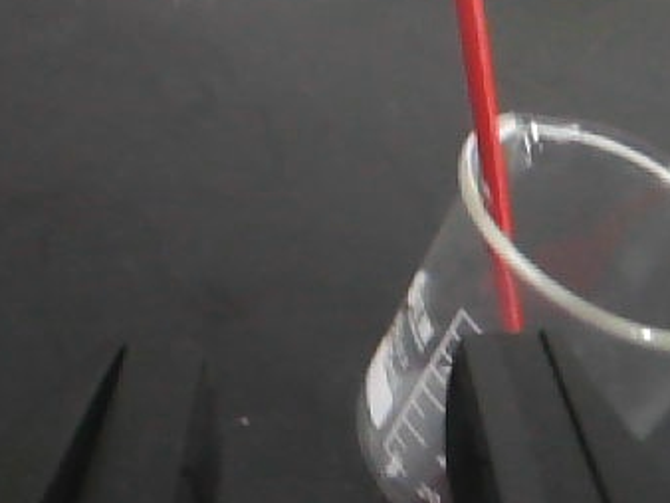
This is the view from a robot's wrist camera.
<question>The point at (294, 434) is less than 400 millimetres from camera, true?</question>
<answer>yes</answer>
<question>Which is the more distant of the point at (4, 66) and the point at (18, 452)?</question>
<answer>the point at (4, 66)</answer>
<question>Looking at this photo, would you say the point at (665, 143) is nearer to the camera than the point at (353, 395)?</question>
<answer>no</answer>
